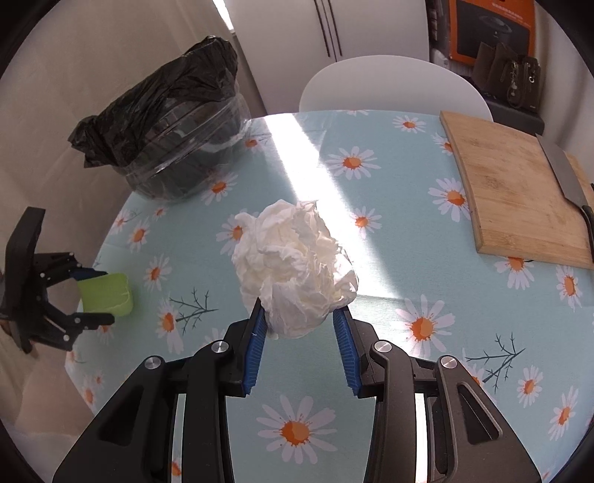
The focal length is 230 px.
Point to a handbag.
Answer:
(509, 71)

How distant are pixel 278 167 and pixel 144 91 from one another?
0.648ft

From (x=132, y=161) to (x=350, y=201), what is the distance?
0.863 feet

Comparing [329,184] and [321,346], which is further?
[329,184]

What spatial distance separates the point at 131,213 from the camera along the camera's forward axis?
352 millimetres

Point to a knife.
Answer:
(564, 175)

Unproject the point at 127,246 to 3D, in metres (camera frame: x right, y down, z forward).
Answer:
(-0.282, -0.001, 0.305)

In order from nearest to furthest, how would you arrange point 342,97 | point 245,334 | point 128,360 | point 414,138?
point 245,334 → point 128,360 → point 414,138 → point 342,97

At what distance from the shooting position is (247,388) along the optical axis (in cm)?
6.2

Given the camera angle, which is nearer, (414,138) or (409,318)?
(409,318)

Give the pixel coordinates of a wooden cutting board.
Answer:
(520,193)

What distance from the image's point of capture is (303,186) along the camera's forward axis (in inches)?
10.32

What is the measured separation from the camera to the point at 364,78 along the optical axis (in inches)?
13.57

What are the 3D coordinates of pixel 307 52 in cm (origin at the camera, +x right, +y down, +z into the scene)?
(6.2, -102.1, 87.6)

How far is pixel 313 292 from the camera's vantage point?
9.0cm

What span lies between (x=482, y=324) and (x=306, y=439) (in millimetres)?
174

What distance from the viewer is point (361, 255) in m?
0.20

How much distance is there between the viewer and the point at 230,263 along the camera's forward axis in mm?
234

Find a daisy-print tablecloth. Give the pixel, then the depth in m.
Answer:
[390, 308], 0.172 m

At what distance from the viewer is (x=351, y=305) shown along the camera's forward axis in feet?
0.60

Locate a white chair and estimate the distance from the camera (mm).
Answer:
(390, 86), 329 mm

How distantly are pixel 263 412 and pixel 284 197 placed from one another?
0.731 feet
